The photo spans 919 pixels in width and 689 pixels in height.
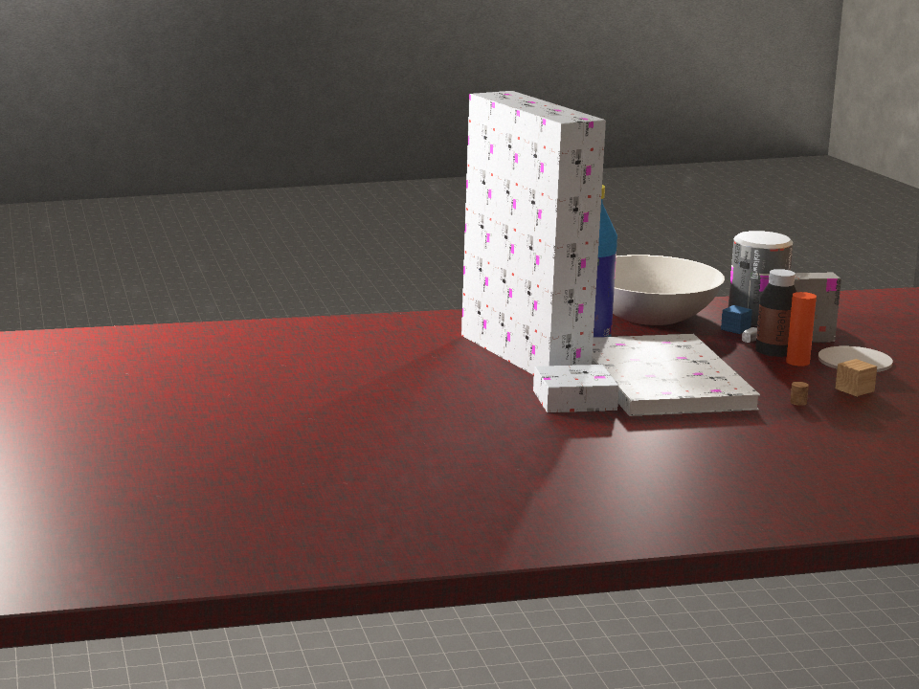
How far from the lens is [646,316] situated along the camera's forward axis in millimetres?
2181

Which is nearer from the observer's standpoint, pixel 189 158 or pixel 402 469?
pixel 402 469

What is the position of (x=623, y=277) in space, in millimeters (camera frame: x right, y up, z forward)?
(216, 89, 2308)

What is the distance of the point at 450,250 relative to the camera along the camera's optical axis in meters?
4.967

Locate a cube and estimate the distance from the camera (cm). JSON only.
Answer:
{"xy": [736, 319], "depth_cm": 218.6}

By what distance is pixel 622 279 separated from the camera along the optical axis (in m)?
2.306

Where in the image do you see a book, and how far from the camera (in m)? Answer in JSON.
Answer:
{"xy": [671, 375], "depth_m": 1.977}

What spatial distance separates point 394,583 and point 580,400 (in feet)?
1.533

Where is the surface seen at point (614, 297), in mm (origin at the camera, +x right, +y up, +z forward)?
(192, 59, 2176)

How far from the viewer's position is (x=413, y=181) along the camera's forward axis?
18.939 feet

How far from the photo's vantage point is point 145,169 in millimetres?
5443

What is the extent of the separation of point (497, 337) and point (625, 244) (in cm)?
305.8

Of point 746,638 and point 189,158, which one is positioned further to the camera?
point 189,158

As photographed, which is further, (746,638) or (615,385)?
(746,638)

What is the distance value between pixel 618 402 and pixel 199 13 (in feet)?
12.198

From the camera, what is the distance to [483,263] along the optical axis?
207.8 cm

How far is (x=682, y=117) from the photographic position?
20.038ft

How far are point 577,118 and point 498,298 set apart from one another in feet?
0.816

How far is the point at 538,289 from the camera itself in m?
1.982
